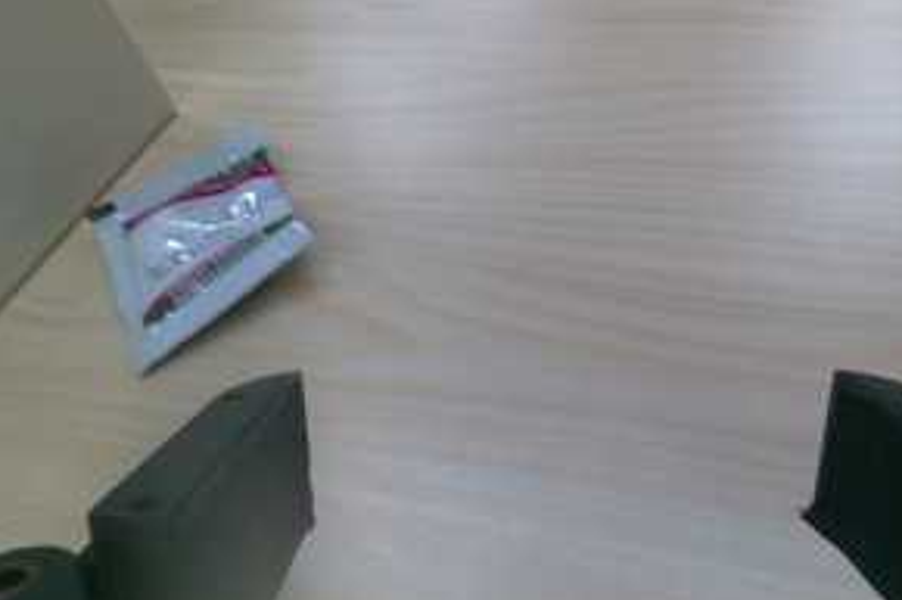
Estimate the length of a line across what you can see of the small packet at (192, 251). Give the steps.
Real span ≈ 6.8 cm
Opposite edges: (115, 293), (288, 201)
Apparent span = sqrt((288 - 115)^2 + (293 - 201)^2) = 196 px
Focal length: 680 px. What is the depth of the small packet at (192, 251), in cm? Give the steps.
Depth = focal length * real span / apparent span = 680 * 6.8 / 196 = 23.6 cm
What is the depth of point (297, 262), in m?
0.23
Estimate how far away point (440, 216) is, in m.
0.23
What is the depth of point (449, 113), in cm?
26.0
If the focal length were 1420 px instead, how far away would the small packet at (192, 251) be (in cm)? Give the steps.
Depth = focal length * real span / apparent span = 1420 * 6.8 / 196 = 49.3 cm
